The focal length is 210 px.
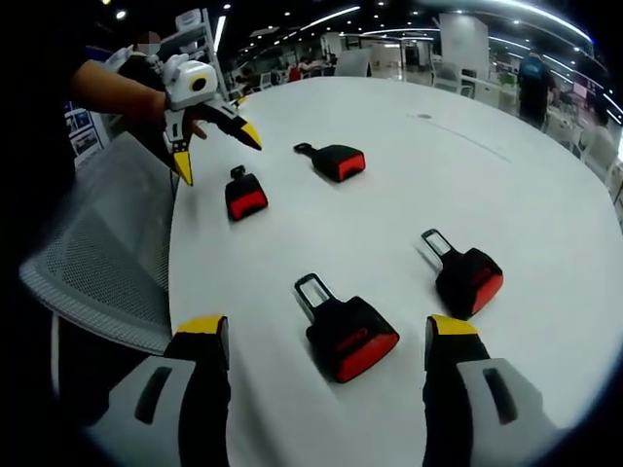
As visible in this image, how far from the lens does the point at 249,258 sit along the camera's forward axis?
8.13 inches

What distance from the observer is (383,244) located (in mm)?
189

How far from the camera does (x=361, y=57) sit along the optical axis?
4.392ft

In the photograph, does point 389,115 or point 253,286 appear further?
point 389,115

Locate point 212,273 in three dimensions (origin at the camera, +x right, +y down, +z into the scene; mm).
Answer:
(-116, 48, 200)

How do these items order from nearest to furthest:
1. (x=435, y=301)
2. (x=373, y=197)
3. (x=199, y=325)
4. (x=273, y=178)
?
(x=199, y=325), (x=435, y=301), (x=373, y=197), (x=273, y=178)

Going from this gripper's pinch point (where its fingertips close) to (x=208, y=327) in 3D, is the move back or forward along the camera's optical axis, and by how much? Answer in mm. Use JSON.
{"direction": "back", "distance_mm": 36}

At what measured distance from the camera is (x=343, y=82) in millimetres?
1047

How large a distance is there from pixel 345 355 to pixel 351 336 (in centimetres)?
1.3

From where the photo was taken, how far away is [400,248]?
18.2cm

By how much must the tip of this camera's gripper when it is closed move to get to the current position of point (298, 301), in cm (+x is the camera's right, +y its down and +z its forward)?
(-2.1, -0.2, 4.0)

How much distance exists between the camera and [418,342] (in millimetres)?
122

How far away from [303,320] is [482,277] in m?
0.144

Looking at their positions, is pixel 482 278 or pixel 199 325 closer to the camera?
pixel 199 325

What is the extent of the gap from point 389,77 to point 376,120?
18.341ft

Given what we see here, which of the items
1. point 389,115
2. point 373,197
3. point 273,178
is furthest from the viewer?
point 389,115

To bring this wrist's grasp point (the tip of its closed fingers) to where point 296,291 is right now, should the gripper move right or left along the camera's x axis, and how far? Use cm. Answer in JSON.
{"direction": "left", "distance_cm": 2.3}

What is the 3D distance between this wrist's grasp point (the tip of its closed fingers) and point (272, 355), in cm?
5.5

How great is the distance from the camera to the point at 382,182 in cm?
25.6

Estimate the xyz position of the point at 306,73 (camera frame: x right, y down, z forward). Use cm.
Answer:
(-35.8, -435.8, 455.4)

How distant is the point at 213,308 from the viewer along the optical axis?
0.556 feet

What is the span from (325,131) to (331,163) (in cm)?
20.1

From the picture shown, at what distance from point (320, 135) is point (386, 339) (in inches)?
15.56

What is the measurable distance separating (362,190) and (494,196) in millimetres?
191

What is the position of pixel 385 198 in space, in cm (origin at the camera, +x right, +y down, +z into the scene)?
(7.9, -3.6, 23.3)

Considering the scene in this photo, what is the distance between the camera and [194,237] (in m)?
0.247
